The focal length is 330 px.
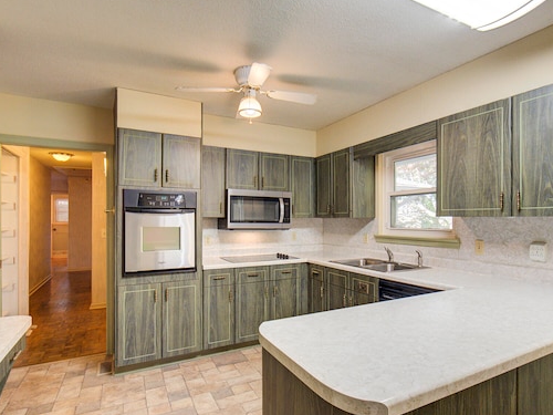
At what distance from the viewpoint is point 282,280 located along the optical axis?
3.53 m

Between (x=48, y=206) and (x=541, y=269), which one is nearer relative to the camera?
(x=541, y=269)

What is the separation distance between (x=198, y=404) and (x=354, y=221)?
2468 millimetres

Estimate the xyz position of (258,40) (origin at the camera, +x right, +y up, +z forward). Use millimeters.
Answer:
(-110, 1056, 2137)

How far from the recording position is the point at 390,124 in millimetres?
3089

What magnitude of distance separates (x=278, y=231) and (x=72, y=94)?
8.34 feet

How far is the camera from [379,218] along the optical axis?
3.57 meters

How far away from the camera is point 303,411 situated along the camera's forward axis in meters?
1.01

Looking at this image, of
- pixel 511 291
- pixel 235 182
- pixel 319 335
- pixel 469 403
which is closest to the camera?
pixel 469 403

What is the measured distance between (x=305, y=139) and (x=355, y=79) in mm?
1583

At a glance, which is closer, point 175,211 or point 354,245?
point 175,211

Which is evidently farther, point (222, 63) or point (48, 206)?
point (48, 206)

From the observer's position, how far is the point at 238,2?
1782 millimetres

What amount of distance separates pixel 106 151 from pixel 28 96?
29.8 inches

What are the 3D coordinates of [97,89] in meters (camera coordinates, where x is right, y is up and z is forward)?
(-1.53, 1.02, 2.99)

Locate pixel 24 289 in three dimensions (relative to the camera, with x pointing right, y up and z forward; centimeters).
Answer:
(-322, -106, 449)

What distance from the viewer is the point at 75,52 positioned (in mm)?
2346

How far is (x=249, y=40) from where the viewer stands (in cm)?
214

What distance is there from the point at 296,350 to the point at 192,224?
7.62ft

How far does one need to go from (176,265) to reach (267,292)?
37.8 inches

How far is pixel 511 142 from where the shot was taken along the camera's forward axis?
1.99 m

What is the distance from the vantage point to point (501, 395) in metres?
1.02

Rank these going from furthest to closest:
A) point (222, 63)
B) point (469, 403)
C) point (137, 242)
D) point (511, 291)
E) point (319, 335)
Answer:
point (137, 242) > point (222, 63) > point (511, 291) > point (319, 335) > point (469, 403)
